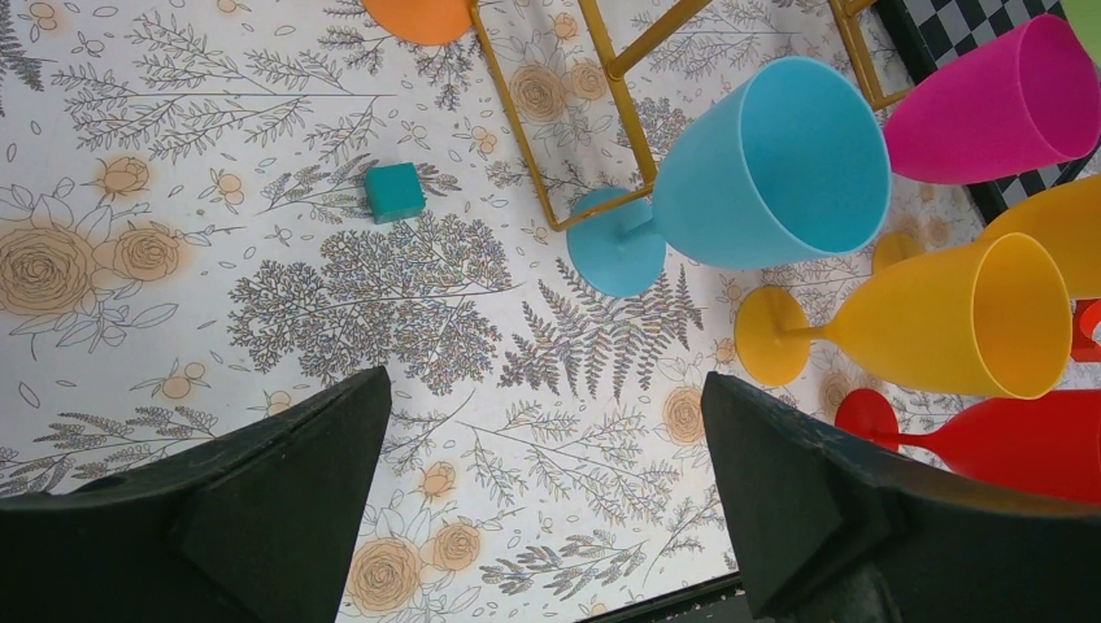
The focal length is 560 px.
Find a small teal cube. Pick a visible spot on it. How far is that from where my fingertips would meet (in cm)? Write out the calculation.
Where the fingertips would meet: pixel (544, 388), depth: about 14.9 cm
Small teal cube: pixel (391, 182), depth: about 29.6 cm
Ahead = object depth - fingertip depth = 29.6 - 14.9 = 14.7 cm
Right of the fingertips: about -8.4 cm
Down from the fingertips: about -9.1 cm
Total distance = sqrt(ahead^2 + right^2 + down^2) = sqrt(14.7^2 + (-8.4)^2 + (-9.1)^2) = 19.2 cm
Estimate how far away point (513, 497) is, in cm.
33.2
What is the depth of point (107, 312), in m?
0.26
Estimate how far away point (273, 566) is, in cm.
9.0
